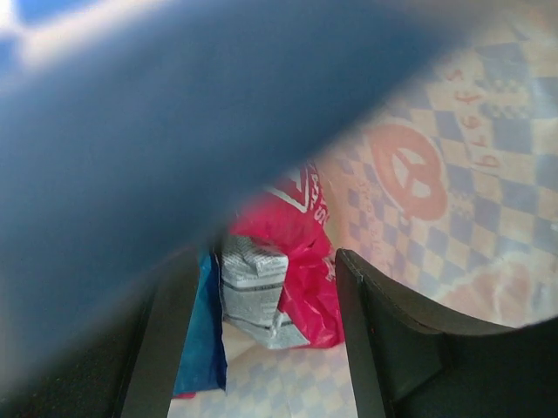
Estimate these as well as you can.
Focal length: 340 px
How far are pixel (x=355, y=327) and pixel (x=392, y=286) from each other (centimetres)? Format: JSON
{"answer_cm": 2.4}
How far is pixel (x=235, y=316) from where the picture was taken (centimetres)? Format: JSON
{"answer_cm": 21.7}
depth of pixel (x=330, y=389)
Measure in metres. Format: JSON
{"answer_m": 0.208}
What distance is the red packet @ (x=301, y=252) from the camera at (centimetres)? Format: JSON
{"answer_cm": 21.5}
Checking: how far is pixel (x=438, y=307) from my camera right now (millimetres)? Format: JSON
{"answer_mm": 82}
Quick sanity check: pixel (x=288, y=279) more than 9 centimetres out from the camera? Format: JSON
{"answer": true}
